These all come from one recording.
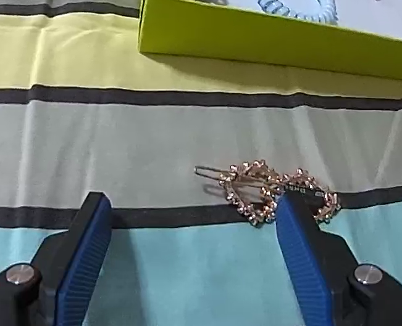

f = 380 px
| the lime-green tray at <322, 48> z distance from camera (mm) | 168 |
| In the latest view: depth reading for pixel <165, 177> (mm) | 142 |
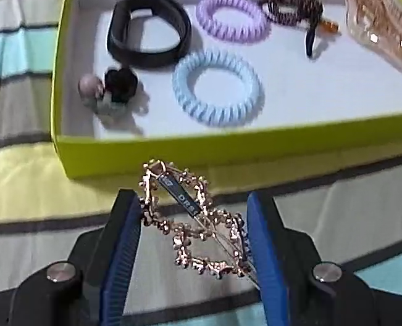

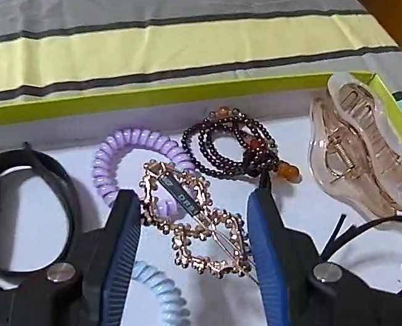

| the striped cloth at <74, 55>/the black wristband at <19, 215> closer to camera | black wristband |
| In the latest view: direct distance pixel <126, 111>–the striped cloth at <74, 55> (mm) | 73 |
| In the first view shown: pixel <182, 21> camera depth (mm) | 148 |
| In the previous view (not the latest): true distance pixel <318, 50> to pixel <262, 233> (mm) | 196 |
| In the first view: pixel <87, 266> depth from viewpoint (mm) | 95 |
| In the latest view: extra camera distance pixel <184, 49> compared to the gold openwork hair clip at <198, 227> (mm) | 119 |
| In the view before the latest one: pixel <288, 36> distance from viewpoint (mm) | 261 |
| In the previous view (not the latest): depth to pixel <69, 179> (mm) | 187 |
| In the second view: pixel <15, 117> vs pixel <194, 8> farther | pixel <194, 8> |
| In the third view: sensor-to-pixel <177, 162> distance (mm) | 195 |
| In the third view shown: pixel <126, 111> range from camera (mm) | 189 |
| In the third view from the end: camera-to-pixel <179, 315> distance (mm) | 120 |
